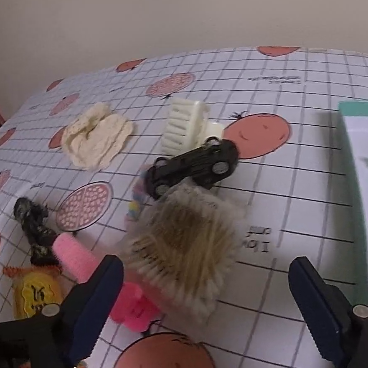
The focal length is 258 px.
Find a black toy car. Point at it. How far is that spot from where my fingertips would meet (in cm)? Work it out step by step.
Where the fingertips would meet: at (205, 259), depth ~ 12.9 cm
Black toy car: at (195, 165), depth ~ 18.5 cm
Forward = object depth - fingertip depth = 18.5 - 12.9 = 5.6 cm
Right of the fingertips ~ -0.7 cm
Down from the fingertips ~ -5.3 cm
Total distance = sqrt(forward**2 + right**2 + down**2) = sqrt(5.6**2 + (-0.7)**2 + (-5.3)**2) = 7.7 cm
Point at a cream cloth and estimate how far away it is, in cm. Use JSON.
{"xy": [96, 133], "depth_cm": 26.1}
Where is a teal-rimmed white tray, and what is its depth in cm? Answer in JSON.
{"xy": [353, 186], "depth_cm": 15.5}
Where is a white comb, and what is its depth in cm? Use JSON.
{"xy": [184, 123], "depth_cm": 20.6}
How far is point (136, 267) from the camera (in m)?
0.156
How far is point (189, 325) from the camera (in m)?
0.148
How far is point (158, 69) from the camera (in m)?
0.409
